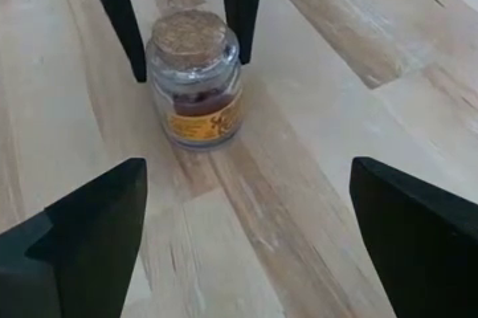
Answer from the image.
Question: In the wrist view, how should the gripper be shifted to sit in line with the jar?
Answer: left: 1.9 cm; up: 1.9 cm

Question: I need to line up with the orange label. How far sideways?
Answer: left: 1.4 cm

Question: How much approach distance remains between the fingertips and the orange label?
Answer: 8.2 cm

